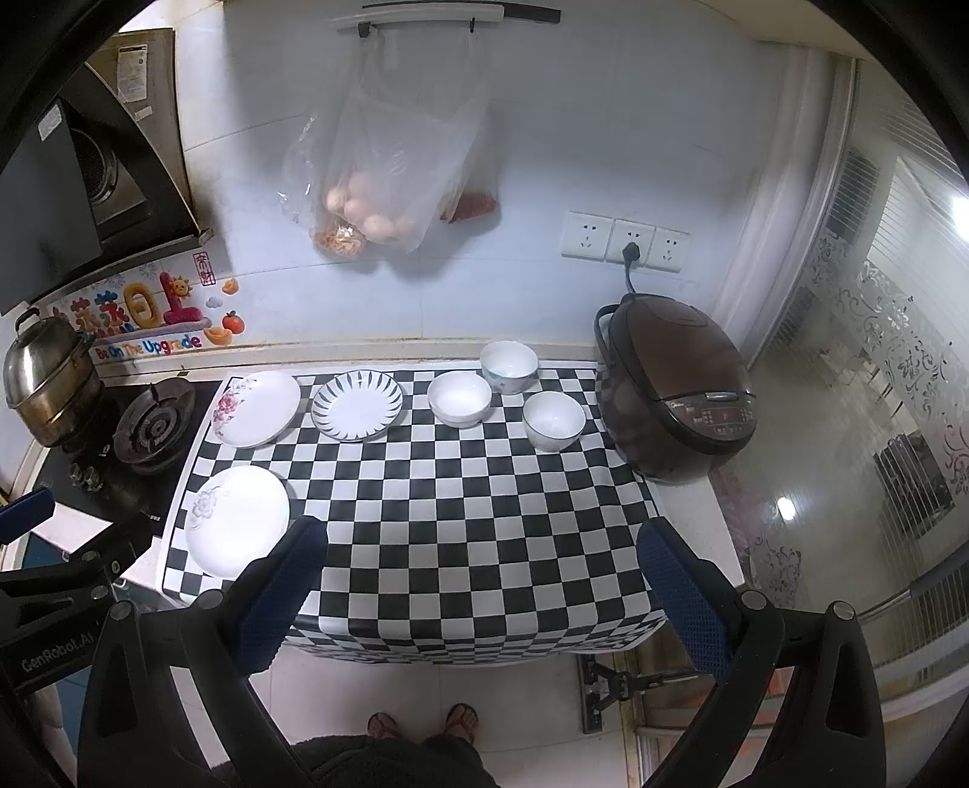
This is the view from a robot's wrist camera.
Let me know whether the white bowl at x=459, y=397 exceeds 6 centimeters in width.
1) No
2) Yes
2) Yes
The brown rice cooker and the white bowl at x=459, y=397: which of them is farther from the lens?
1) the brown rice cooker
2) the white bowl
2) the white bowl
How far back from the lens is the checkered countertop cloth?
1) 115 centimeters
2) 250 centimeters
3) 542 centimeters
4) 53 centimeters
4) 53 centimeters
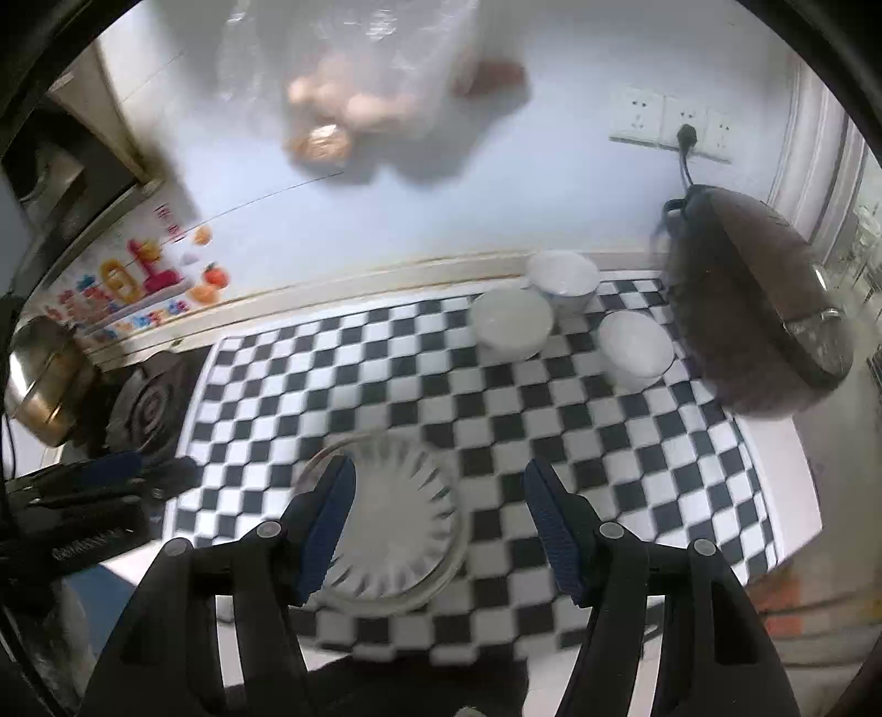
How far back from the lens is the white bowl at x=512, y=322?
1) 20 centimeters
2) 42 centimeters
2) 42 centimeters
